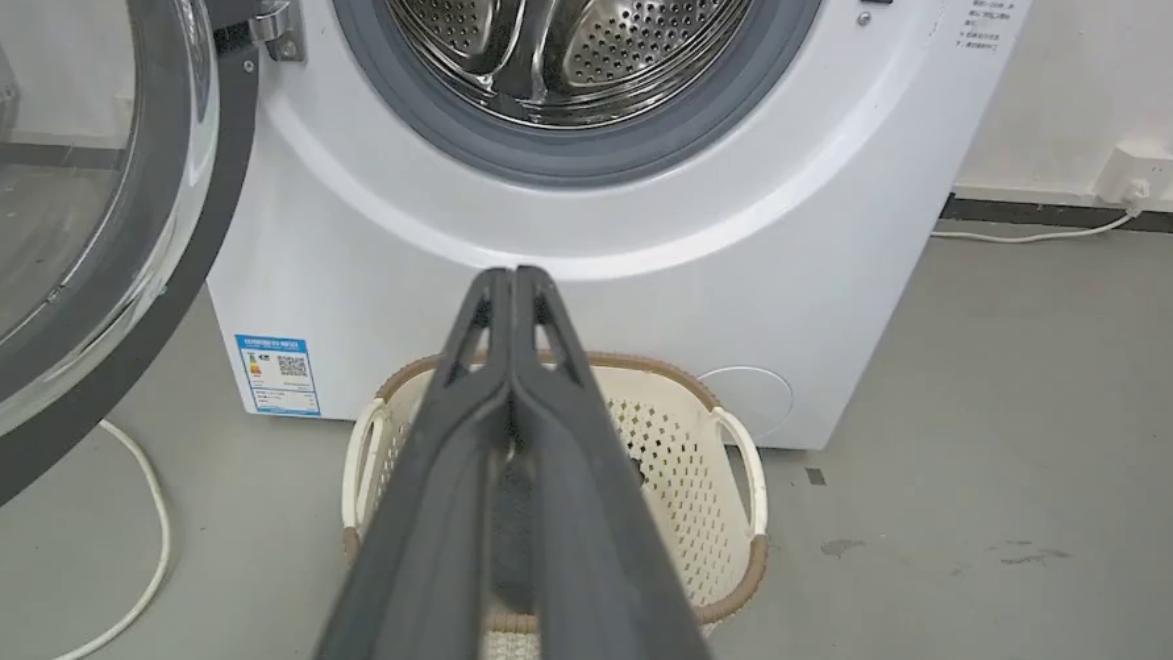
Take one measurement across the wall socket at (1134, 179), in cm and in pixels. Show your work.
Real size ≈ 11.1 cm
Opposite edges: (1122, 203), (1153, 142)
Apparent size = √((1153 − 1122)² + (203 − 142)²) = 68 px
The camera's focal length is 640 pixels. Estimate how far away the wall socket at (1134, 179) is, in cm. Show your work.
Distance = focal length × real size / apparent size = 640 × 11.1 / 68 = 104.5 cm
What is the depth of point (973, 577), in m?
0.60
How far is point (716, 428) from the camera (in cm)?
54.2
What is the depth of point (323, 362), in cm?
61.0
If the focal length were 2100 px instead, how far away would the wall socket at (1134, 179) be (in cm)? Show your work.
Distance = focal length × real size / apparent size = 2100 × 11.1 / 68 = 342.8 cm
